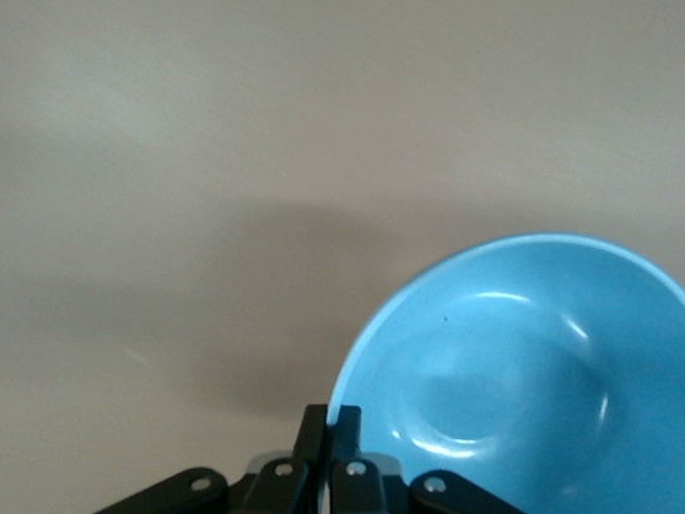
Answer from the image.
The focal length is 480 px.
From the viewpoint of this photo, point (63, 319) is 0.288m away.
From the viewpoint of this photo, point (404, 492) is 0.114m away.
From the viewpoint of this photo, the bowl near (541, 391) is 0.187m away.
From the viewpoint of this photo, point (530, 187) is 0.283m away.
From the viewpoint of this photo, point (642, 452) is 0.166m away.
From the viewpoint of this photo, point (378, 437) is 0.183m away.
